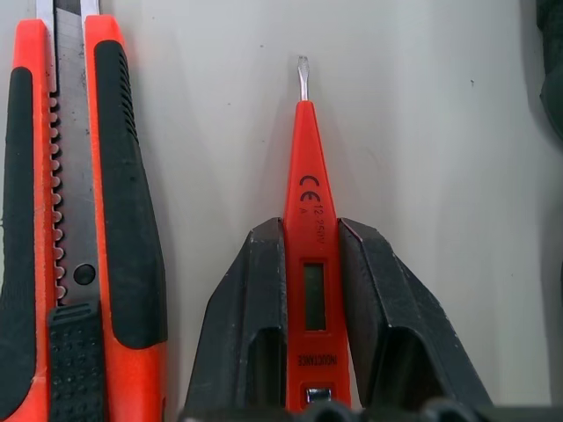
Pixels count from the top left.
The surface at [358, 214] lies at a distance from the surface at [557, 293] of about 6.4 centimeters.
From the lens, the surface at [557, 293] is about 10.1 centimeters away.
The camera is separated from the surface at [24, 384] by 7.5 centimeters.
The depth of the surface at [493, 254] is 10.3 centimeters.
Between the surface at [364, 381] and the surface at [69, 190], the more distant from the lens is the surface at [69, 190].
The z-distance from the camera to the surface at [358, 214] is 10.4 centimeters.
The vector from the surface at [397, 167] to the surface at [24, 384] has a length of 11.2 centimeters.
